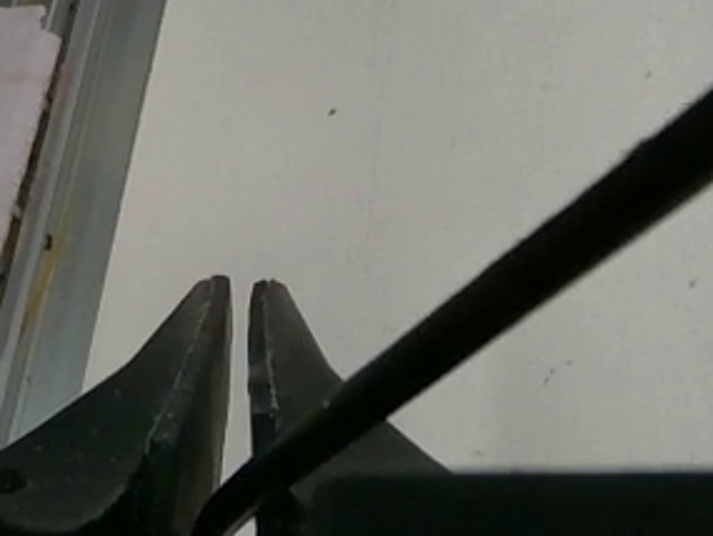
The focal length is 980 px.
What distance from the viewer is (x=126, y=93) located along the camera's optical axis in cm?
38.3

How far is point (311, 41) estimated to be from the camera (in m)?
0.381

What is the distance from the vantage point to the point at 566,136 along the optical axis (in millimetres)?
353

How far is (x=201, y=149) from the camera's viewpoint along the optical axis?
0.367 m

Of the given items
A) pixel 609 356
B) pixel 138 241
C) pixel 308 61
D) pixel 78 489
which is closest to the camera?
pixel 78 489

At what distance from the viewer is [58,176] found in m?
0.372

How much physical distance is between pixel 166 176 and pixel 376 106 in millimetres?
83

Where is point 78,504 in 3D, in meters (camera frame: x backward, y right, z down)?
(-0.068, -0.019, 0.016)

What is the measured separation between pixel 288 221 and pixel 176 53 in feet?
0.301

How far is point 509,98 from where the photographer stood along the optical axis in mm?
361

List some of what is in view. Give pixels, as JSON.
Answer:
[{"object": "cord", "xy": [681, 154]}]

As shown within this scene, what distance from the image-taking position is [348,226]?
0.347 meters

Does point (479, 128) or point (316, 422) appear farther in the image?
point (479, 128)

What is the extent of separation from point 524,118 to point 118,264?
0.511ft

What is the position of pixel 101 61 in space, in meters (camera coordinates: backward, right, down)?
(-0.393, -0.105, -0.085)

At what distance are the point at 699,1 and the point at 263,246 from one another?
0.612ft

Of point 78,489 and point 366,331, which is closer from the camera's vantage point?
point 78,489

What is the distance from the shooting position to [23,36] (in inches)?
15.68
